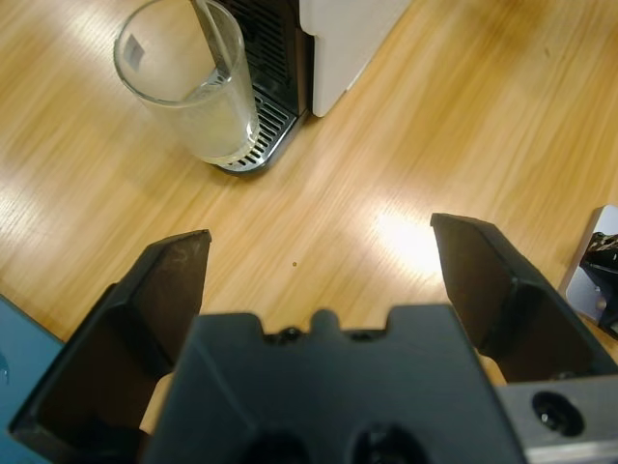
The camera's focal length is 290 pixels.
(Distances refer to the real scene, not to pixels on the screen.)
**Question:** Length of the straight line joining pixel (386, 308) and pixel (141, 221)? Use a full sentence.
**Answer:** Taking depth into account, pixel (386, 308) and pixel (141, 221) are 23.1 cm apart.

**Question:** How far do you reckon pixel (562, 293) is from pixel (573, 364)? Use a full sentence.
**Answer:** The vector from pixel (562, 293) to pixel (573, 364) has a length of 26.2 cm.

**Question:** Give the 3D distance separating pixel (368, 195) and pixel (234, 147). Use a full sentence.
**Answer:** As the crow flies, pixel (368, 195) to pixel (234, 147) is 12.5 cm.

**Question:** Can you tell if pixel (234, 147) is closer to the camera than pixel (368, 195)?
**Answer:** yes

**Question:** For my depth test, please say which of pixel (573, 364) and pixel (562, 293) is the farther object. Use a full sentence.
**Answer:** Ranking pixel (573, 364) and pixel (562, 293) by depth, the farther comes out as pixel (562, 293).

